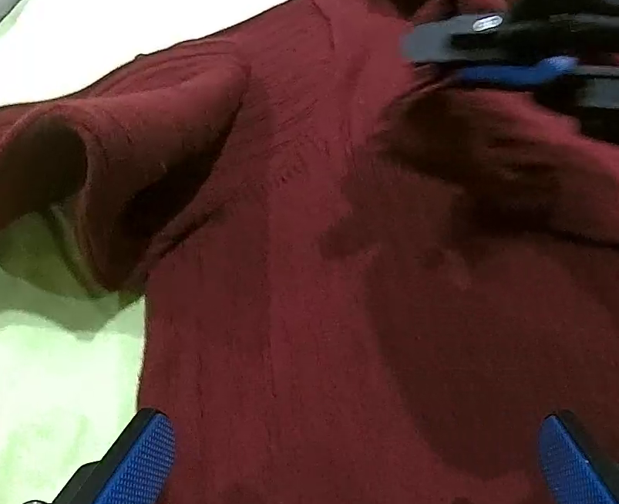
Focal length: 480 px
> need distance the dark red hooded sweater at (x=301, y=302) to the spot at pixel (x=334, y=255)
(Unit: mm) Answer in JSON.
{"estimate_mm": 24}
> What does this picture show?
It shows a close view of a dark red garment on a pale surface, with gripper fingers at the bottom edge and another blurry device at the upper right.
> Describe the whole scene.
A dark red garment is spread over a pale, greenish-white surface, with folded fabric on the left side. Two blue-padded gripper fingers show at the bottom corners, and a blurry black and grey device with a blue part reaches in at the upper right. Shadows fall across the cloth.
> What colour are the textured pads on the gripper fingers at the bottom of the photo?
Blue
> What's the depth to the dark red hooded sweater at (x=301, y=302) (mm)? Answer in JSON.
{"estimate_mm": 169}
